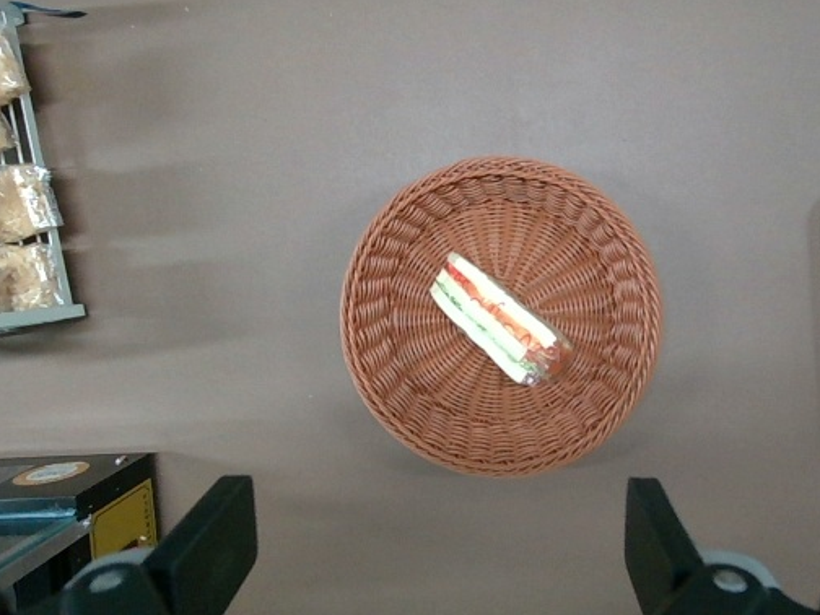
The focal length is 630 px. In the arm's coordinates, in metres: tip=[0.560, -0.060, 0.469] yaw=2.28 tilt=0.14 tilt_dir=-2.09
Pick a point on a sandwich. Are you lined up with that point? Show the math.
Sandwich: pixel (500, 319)
Spot straight below the gripper: (497, 333)
Error right in the image ≈ 0.002 m
Error up in the image ≈ 0.011 m
Image right, in the arm's axes = (cos(yaw), sin(yaw)) = (cos(2.28), sin(2.28)) = (-0.651, 0.759)
Image up, in the arm's axes = (-sin(yaw), cos(yaw)) = (-0.759, -0.651)
Move = error right × image right + error up × image up = 0.002 × (-0.651, 0.759) + 0.011 × (-0.759, -0.651) = (-0.010, -0.006) m
New position = tip + move = (0.560, -0.060) + (-0.010, -0.006) = (0.550, -0.066) m
Distance to move = √((-0.010)² + (-0.006)²) = 0.012 m
Lined up (within 0.02 m)? 0.012 < 0.02, so yes
